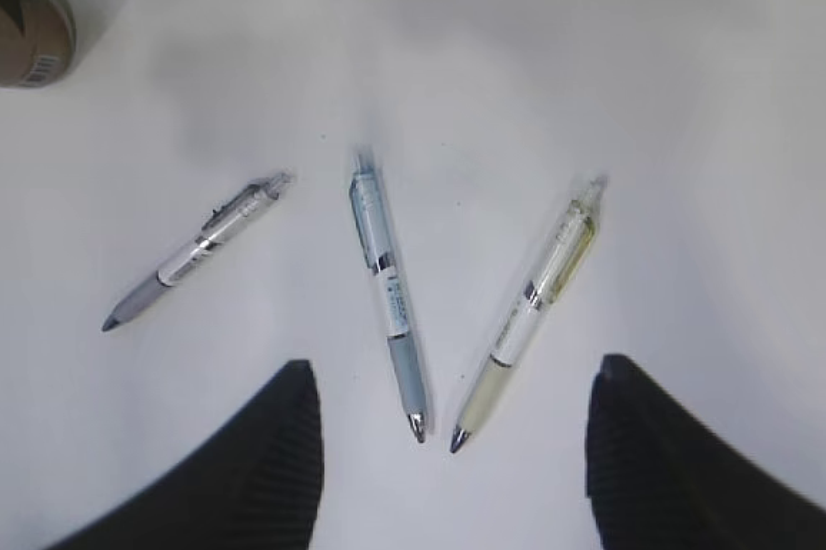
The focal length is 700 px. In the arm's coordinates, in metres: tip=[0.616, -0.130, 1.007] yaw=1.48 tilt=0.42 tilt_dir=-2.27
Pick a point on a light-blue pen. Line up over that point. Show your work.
Light-blue pen: pixel (369, 206)
Where the gripper would land: (600, 202)
Offset right in the image ≈ -0.111 m
Offset up in the image ≈ -0.006 m
Image right, in the arm's axes = (cos(yaw), sin(yaw)) = (cos(1.48), sin(1.48)) = (0.091, 0.996)
Image up, in the arm's axes = (-sin(yaw), cos(yaw)) = (-0.996, 0.091)
Move = offset right × image right + offset up × image up = -0.111 × (0.091, 0.996) + (-0.006) × (-0.996, 0.091) = (-0.004, -0.111) m
Goal = tip + move = (0.616, -0.130) + (-0.004, -0.111) = (0.612, -0.241) m
Length of the move = √((-0.004)² + (-0.111)²) = 0.111 m
Lined up to begin with (within 0.02 m)? 0.111 ≥ 0.02, so no
